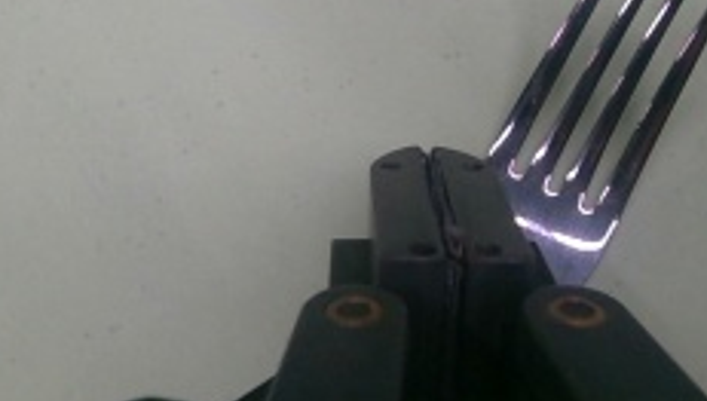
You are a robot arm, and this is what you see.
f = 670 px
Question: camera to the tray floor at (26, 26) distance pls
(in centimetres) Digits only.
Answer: 12.7

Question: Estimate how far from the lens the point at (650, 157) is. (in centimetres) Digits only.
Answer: 11.4

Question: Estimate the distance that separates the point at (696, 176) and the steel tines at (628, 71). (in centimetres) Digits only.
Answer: 2.1

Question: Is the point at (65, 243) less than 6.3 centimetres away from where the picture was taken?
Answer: no

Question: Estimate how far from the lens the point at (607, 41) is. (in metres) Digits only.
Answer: 0.116

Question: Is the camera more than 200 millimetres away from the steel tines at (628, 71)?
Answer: no

